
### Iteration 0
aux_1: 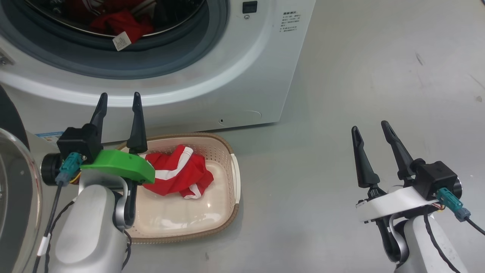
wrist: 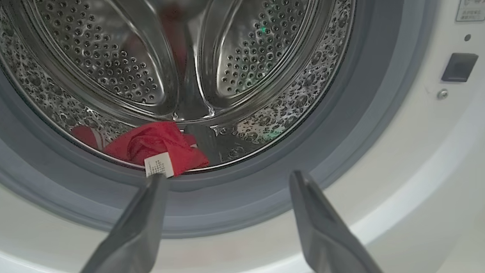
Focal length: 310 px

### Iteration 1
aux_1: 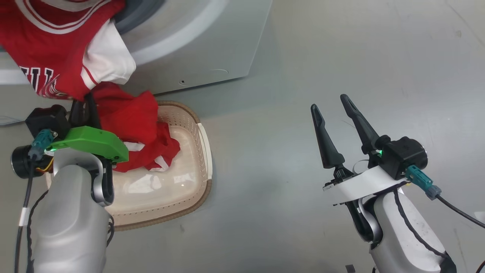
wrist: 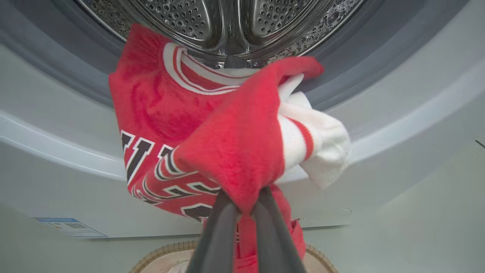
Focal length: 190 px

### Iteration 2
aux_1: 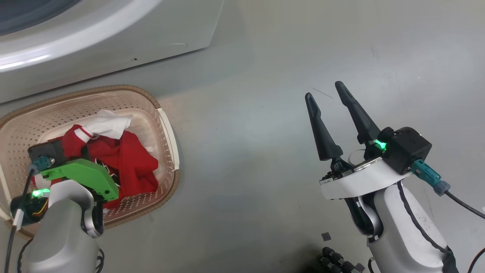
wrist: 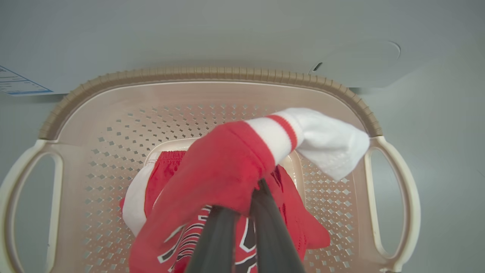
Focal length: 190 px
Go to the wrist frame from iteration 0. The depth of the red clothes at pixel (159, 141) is 31 centimeters.
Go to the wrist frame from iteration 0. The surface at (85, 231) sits 24 centimeters from the camera.
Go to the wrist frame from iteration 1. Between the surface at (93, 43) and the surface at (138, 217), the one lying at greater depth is the surface at (138, 217).
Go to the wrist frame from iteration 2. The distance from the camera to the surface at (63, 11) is 13 centimeters.
